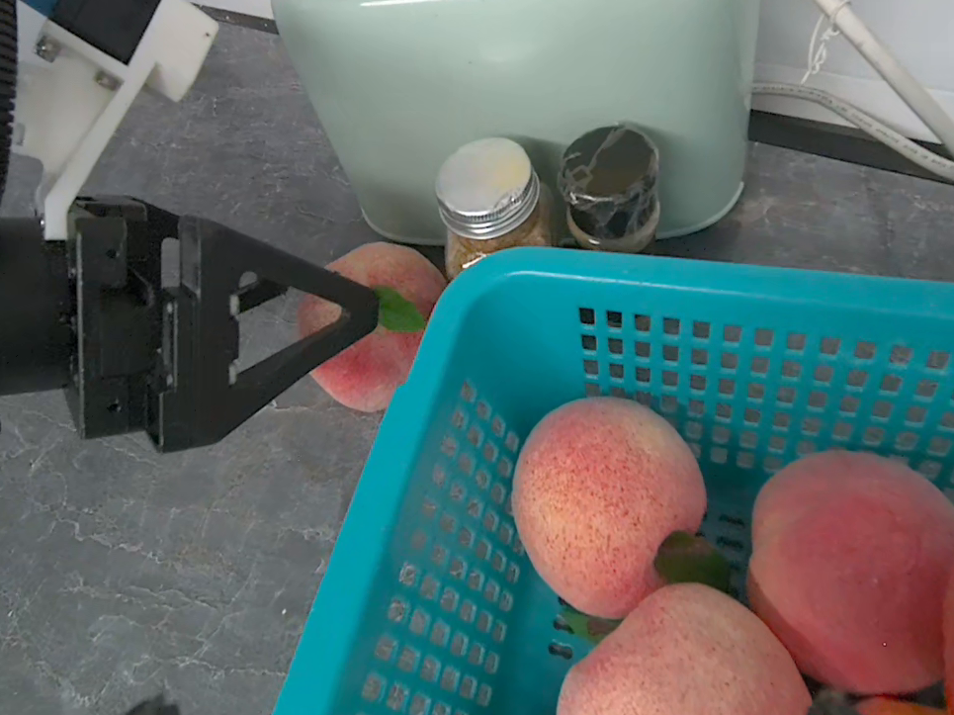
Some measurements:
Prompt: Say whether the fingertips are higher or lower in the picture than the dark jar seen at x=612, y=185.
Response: Lower

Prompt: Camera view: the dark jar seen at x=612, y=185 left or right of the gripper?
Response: Right

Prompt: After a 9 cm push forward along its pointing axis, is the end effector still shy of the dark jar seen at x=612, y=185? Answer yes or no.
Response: Yes

